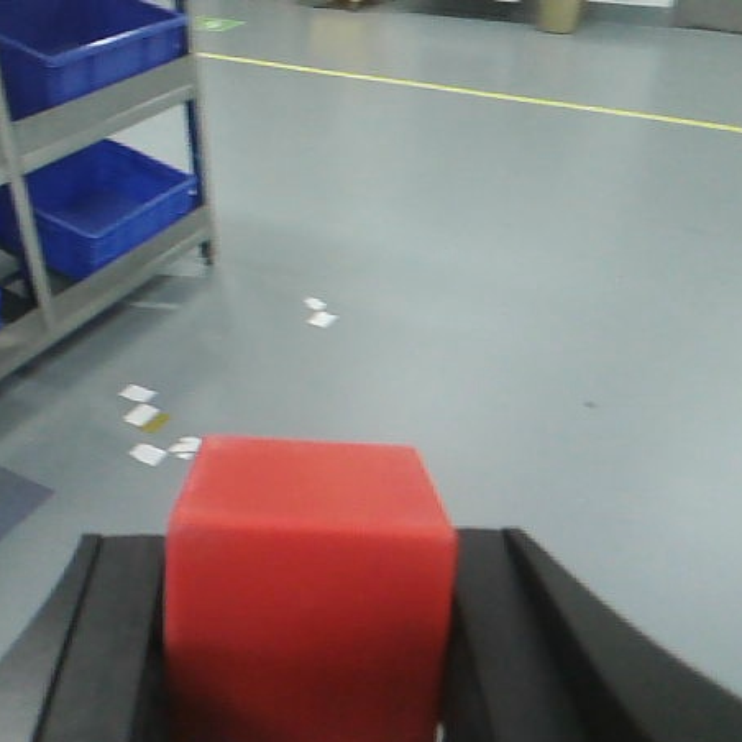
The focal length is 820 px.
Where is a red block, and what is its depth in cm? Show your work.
Location: (312, 550)
Opposite edges: (166, 602), (448, 618)
Span in the image = sqrt((448 - 166)**2 + (618 - 602)**2) = 282 px
Physical span ~ 3.4 cm
Depth = focal length * physical span / span in the image = 820 * 3.4 / 282 = 9.9 cm
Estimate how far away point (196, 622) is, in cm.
9.6
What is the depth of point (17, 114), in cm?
175.5
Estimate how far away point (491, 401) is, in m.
1.797
